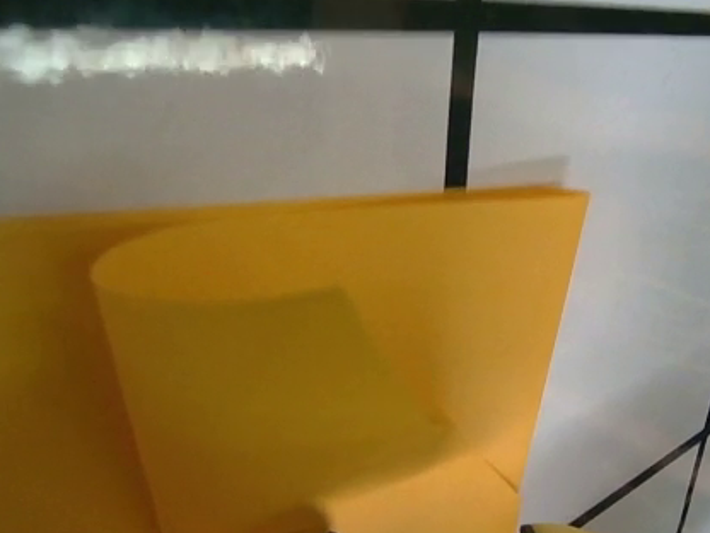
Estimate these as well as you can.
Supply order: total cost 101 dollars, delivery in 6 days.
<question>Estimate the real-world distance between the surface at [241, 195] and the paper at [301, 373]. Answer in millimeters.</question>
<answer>About 21 mm</answer>
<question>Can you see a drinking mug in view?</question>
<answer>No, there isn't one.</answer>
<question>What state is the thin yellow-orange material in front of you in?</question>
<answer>Curled over on itself</answer>
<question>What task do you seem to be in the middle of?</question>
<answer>I seem to be handling or folding a yellow-orange sheet.</answer>
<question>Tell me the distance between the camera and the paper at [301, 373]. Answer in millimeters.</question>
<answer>About 76 mm</answer>
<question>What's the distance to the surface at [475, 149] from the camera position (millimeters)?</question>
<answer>About 86 mm</answer>
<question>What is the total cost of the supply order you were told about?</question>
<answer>The total cost is 101 dollars.</answer>
